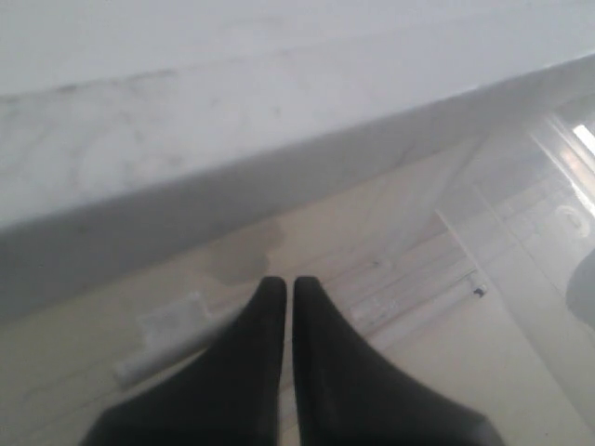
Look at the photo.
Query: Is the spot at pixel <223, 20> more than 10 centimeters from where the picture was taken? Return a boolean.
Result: False
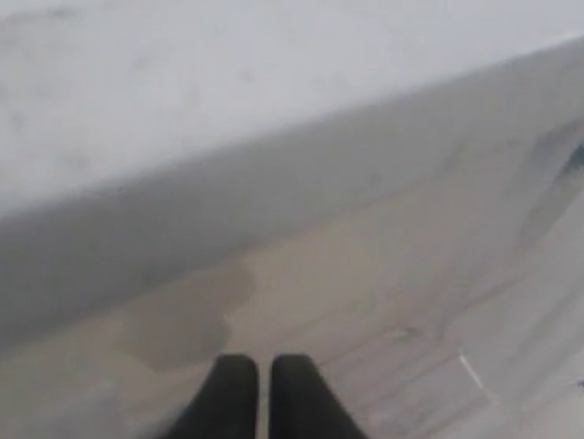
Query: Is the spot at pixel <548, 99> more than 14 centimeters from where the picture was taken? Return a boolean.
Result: False
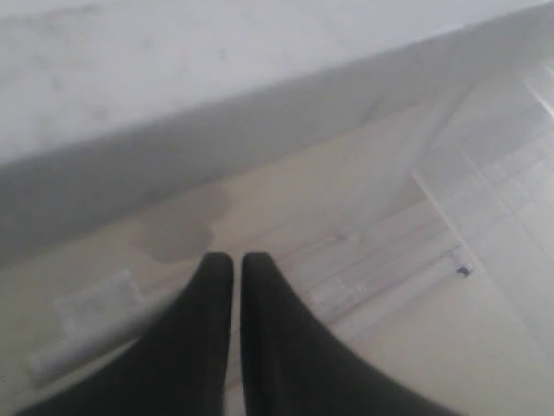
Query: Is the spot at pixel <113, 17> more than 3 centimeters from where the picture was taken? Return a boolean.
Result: True
